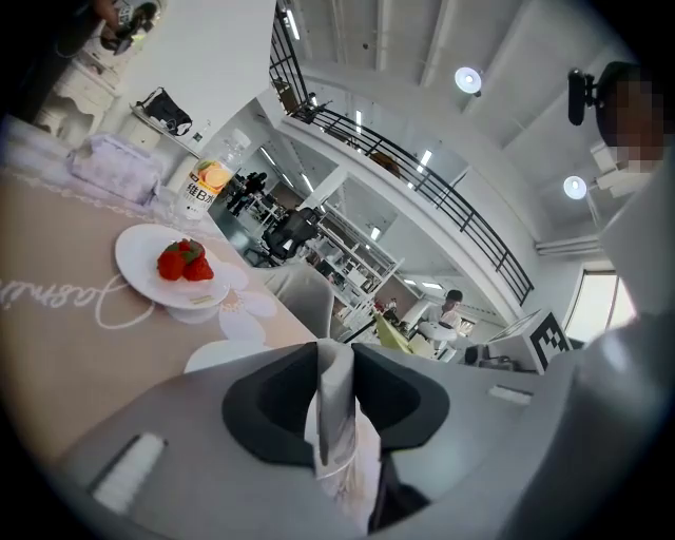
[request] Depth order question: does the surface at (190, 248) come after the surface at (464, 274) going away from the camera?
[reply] No.
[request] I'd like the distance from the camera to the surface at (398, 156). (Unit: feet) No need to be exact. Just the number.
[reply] 10
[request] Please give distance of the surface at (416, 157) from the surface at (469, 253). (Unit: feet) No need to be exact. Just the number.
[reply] 9
